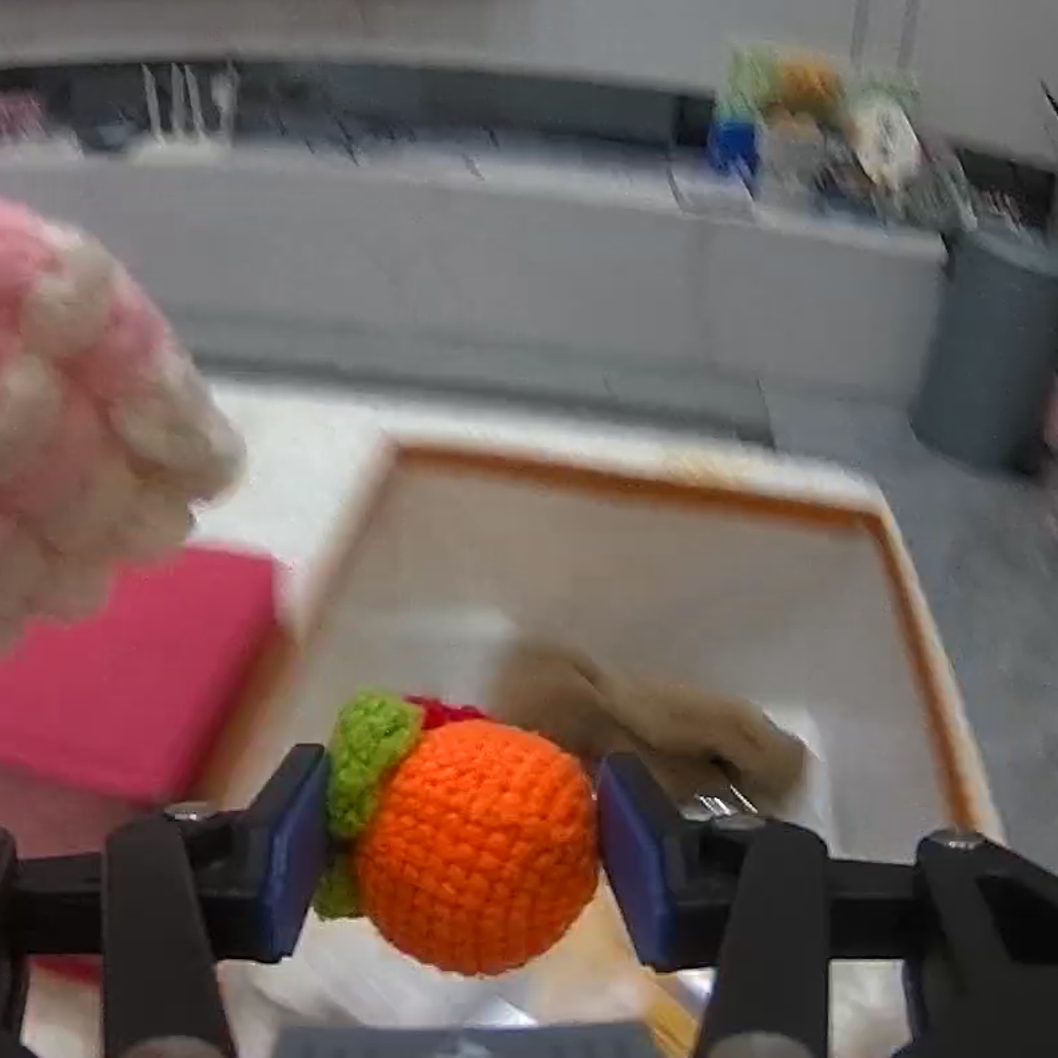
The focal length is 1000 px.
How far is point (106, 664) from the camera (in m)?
0.285
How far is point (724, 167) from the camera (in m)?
1.804
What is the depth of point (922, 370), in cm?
171.4
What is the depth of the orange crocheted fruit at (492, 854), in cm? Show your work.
Actual size: about 3.2 cm
Endpoints: (380, 804), (591, 898)
Size in the image = sqrt((591 - 380)^2 + (898 - 804)^2) = 231 px
Distance = focal length * actual size / size in the image = 1000 * 3.2 / 231 = 13.9 cm
